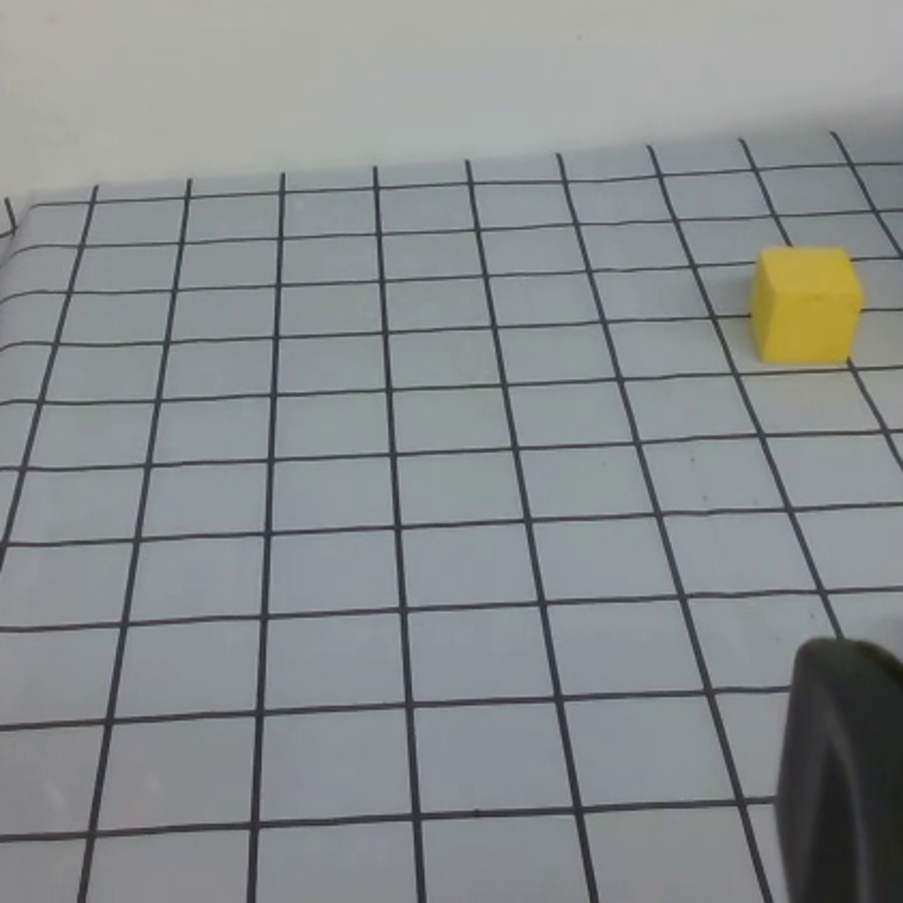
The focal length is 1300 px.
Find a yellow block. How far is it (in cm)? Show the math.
Pixel: (805, 292)
Edges: (806, 247), (806, 361)
Apparent span = 361 - 247 = 114 px
True span ≈ 5.1 cm
Distance = focal length × true span / apparent span = 1300 × 5.1 / 114 = 58.2 cm
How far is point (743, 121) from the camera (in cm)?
74.0
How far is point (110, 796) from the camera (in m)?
0.422
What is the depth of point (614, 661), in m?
0.458
